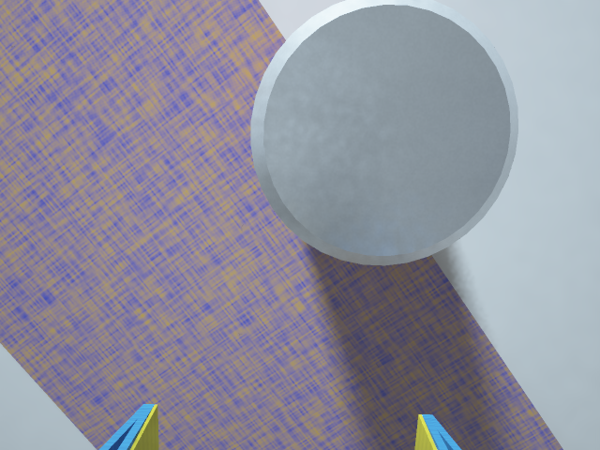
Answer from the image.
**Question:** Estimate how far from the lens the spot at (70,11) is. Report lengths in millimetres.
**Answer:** 214 millimetres

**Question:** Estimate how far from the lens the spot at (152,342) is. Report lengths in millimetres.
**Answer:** 248 millimetres

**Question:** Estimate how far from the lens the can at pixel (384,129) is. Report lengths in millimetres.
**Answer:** 115 millimetres

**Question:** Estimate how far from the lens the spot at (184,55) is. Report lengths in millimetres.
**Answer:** 217 millimetres

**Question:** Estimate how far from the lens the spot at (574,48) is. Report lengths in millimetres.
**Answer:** 216 millimetres

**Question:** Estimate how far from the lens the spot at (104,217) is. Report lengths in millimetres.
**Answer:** 234 millimetres

